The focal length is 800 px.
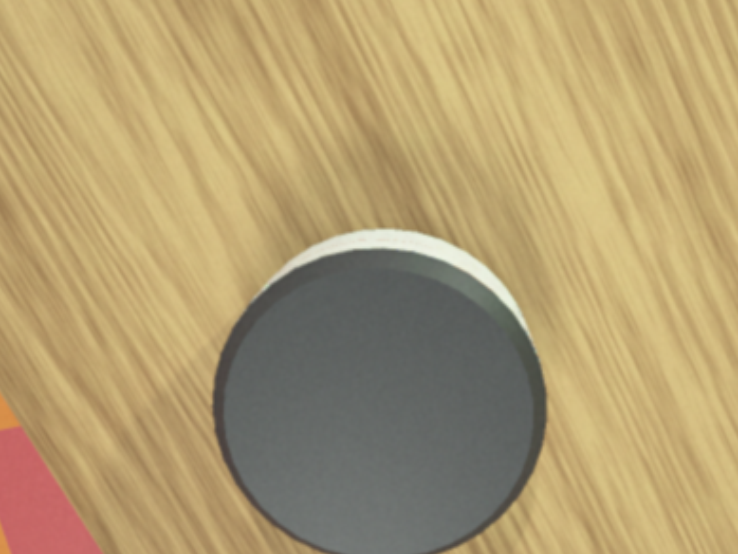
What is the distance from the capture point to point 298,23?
0.697ft

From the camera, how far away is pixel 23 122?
22.5cm

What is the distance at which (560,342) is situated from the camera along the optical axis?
0.226 m

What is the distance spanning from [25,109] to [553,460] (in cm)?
18.0

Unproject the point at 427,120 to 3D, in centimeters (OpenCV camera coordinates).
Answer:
(1.6, -4.2, 21.5)

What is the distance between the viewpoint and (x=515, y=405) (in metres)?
0.195

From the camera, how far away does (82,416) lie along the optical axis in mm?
244

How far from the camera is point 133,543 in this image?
0.828 ft

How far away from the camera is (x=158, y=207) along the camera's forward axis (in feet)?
0.745

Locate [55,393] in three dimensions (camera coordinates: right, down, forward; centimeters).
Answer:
(-9.2, 3.4, 24.3)

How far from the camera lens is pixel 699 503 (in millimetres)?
234
